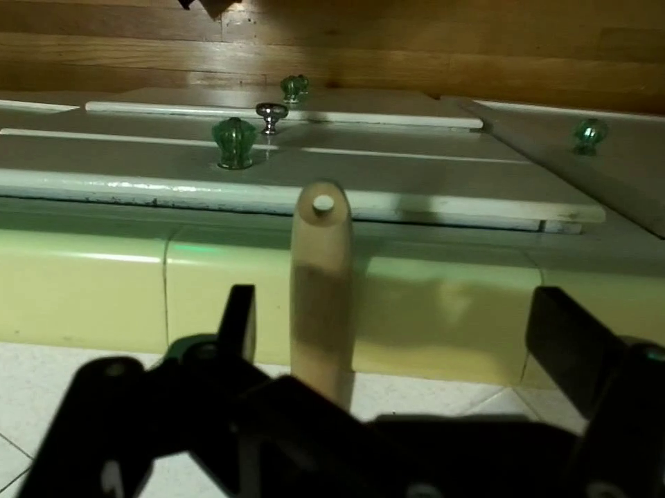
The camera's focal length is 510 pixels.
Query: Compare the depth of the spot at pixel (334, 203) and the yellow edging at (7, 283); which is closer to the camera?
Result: the spot at pixel (334, 203)
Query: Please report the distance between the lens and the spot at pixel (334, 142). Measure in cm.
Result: ~45.8 cm
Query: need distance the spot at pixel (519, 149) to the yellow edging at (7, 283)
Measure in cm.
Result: ~46.5 cm
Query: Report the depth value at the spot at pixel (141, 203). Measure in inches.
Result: ~12.6 in
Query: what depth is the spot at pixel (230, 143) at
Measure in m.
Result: ~0.330 m
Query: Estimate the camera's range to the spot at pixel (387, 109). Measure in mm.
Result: ~649 mm
